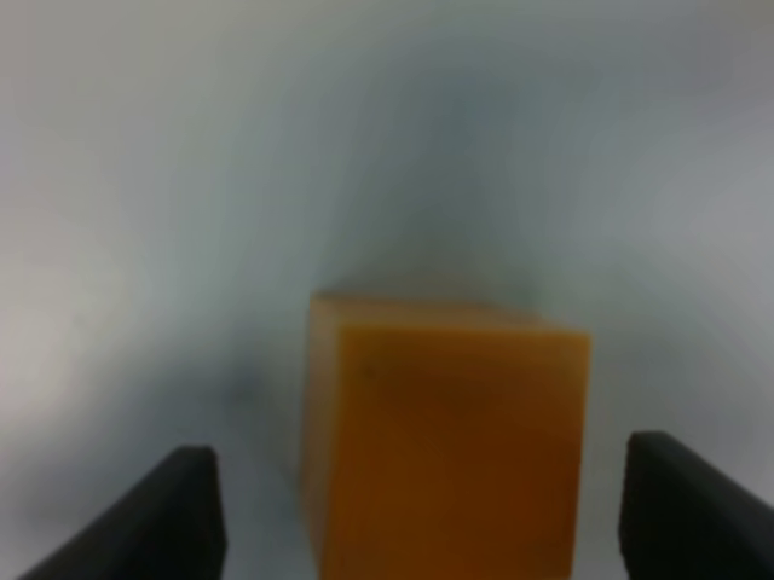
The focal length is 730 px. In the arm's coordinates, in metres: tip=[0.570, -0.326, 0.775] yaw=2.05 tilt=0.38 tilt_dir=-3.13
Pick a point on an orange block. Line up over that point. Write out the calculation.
Orange block: pixel (444, 410)
Where the gripper would land: (412, 481)
Offset right in the image ~ 0.000 m
Offset up in the image ~ 0.016 m
Image right, in the arm's axes = (cos(yaw), sin(yaw)) = (cos(2.05), sin(2.05)) = (-0.461, 0.887)
Image up, in the arm's axes = (-sin(yaw), cos(yaw)) = (-0.887, -0.461)
Move = offset right * image right + offset up * image up = 0.000 * (-0.461, 0.887) + 0.016 * (-0.887, -0.461) = (-0.014, -0.007) m
Target = tip + move = (0.570, -0.326) + (-0.014, -0.007) = (0.556, -0.333) m
Distance to move = sqrt((-0.014)**2 + (-0.007)**2) = 0.016 m
Already lined up (within 0.02 m)? 0.016 < 0.02, so yes
